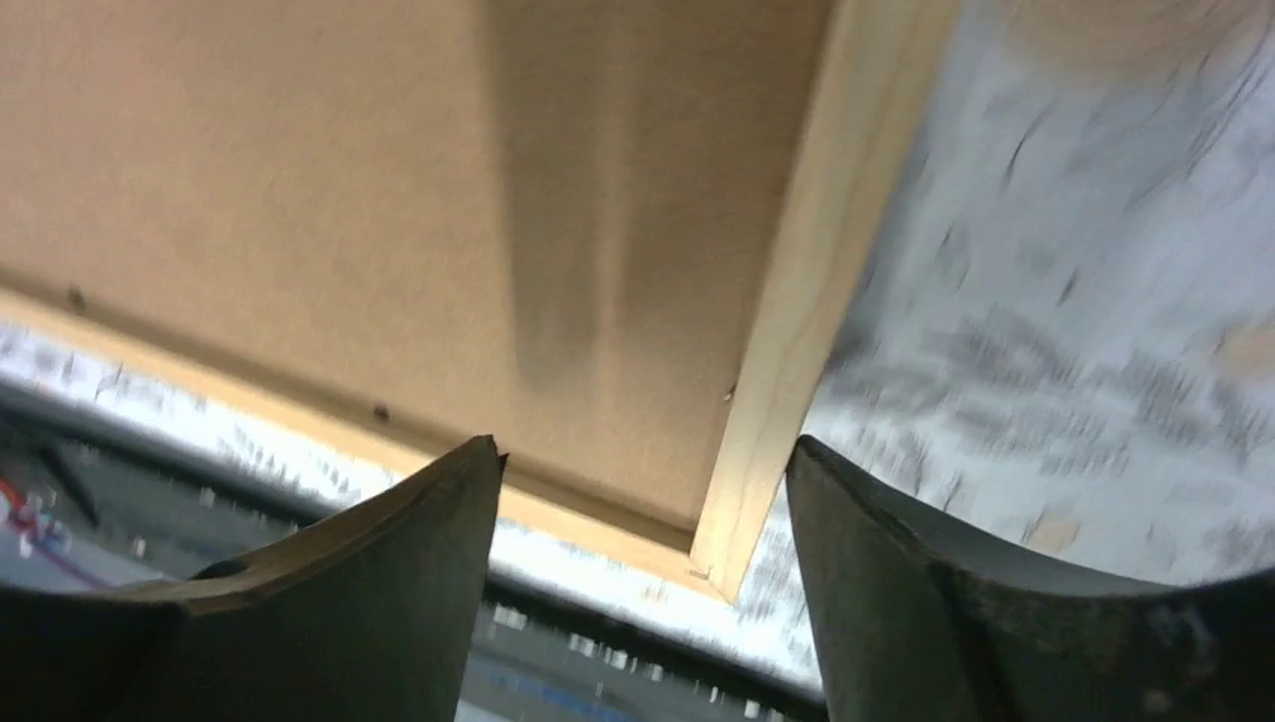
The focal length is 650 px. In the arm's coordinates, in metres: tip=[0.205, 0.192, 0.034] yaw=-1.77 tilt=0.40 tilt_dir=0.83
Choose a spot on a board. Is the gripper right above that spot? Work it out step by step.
Board: pixel (436, 221)
Spot straight below the gripper: (671, 387)
Offset right in the image ≈ -0.061 m
Offset up in the image ≈ 0.037 m
Image right, in the arm's axes = (cos(yaw), sin(yaw)) = (cos(-1.77), sin(-1.77)) = (-0.198, -0.980)
Image up, in the arm's axes = (-sin(yaw), cos(yaw)) = (0.980, -0.198)
Move = offset right * image right + offset up * image up = -0.061 * (-0.198, -0.980) + 0.037 * (0.980, -0.198) = (0.048, 0.052) m
Goal = tip + move = (0.205, 0.192) + (0.048, 0.052) = (0.253, 0.244) m
Distance to move = sqrt(0.048^2 + 0.052^2) = 0.071 m
Lined up (within 0.02 m)? 0.071 >= 0.02, so no
